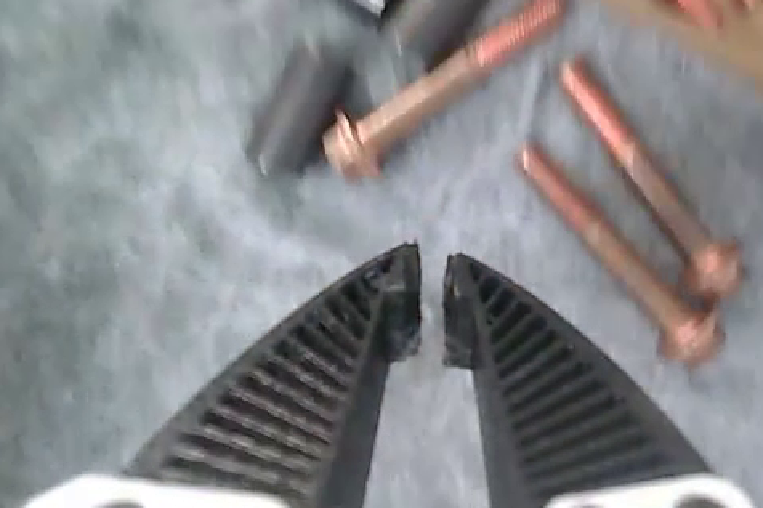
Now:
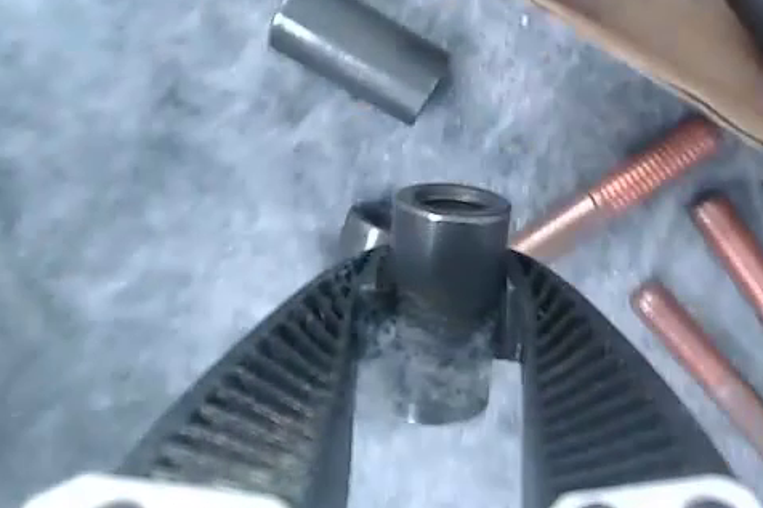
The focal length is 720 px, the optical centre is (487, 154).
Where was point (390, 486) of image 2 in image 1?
hidden
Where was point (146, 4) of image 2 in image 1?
out of view
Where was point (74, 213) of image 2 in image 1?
[46, 88]
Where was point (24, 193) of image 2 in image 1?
[6, 70]
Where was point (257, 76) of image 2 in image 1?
out of view
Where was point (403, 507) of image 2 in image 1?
hidden
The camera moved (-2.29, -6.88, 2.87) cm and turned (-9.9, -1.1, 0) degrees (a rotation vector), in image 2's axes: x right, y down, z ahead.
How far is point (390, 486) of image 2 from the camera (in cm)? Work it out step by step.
Same point in image 1: hidden, so can't triangulate
Estimated depth: about 18.4 cm
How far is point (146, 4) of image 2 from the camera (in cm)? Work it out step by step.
Same point in image 1: out of view, so can't triangulate
Estimated depth: about 16.8 cm
